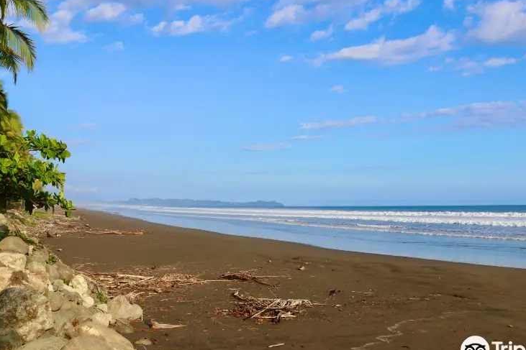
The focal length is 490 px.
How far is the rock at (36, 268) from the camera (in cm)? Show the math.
Edges: (26, 266), (46, 268)
Physical size ≈ 25.5 cm
Size in pixels = √((46 − 26)² + (268 − 266)²) = 20 px
Distance from the camera = focal length × physical size / size in pixels = 490 × 25.5 / 20 = 624.8 cm
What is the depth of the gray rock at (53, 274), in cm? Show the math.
Edges: (49, 263), (54, 281)
Physical size ≈ 26.3 cm
Size in pixels = √((54 − 49)² + (281 − 263)²) = 19 px
Distance from the camera = focal length × physical size / size in pixels = 490 × 26.3 / 19 = 678.3 cm
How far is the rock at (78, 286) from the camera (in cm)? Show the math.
Edges: (73, 277), (89, 292)
Physical size ≈ 32.5 cm
Size in pixels = √((89 − 73)² + (292 − 277)²) = 22 px
Distance from the camera = focal length × physical size / size in pixels = 490 × 32.5 / 22 = 723.9 cm
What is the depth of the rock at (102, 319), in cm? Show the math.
Edges: (93, 314), (111, 321)
Physical size ≈ 26.9 cm
Size in pixels = √((111 − 93)² + (321 − 314)²) = 19 px
Distance from the camera = focal length × physical size / size in pixels = 490 × 26.9 / 19 = 693.7 cm
